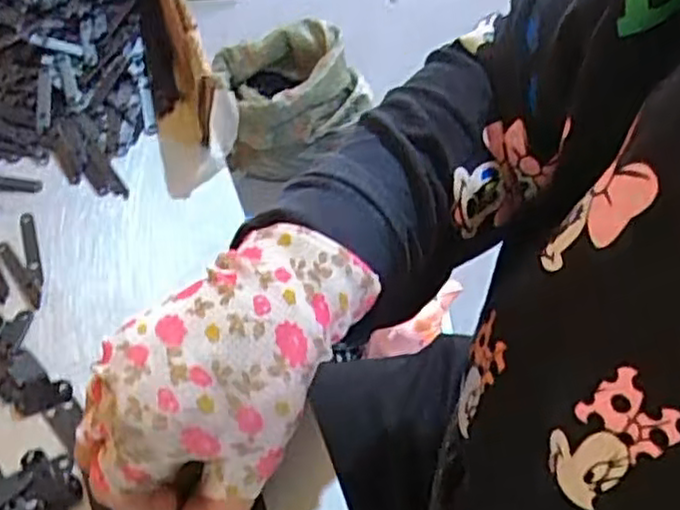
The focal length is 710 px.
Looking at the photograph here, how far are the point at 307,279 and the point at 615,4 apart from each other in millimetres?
150

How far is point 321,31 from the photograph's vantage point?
4.589 ft

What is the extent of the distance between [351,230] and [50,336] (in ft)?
0.578

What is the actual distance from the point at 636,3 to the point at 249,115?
1135 millimetres

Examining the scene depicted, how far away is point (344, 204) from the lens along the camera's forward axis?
316 millimetres

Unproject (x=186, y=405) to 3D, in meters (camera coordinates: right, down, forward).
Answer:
(-0.057, 0.056, 0.258)

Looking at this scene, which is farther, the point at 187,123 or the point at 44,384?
the point at 187,123

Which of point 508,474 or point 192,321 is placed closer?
point 192,321

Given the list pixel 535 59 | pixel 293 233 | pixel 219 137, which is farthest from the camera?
pixel 219 137

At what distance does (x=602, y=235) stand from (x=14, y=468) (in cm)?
27.1

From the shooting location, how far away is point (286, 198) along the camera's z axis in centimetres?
33.0

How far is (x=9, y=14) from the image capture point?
500mm

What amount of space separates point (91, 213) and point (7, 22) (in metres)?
0.185

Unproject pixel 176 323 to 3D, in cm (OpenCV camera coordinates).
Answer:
(-6.6, 2.7, 27.8)

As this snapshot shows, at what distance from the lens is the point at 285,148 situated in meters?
1.403

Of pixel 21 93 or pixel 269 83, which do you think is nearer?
pixel 21 93

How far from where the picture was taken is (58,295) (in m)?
0.380

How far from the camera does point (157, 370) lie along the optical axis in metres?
0.263

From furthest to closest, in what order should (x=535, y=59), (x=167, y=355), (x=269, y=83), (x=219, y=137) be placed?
(x=269, y=83) > (x=219, y=137) > (x=535, y=59) > (x=167, y=355)

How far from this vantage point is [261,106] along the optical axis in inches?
52.85

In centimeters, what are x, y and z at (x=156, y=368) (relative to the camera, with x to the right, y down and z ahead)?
(-7.0, 4.3, 26.4)

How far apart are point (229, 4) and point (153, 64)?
1522mm

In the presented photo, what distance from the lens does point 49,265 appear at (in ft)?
1.275
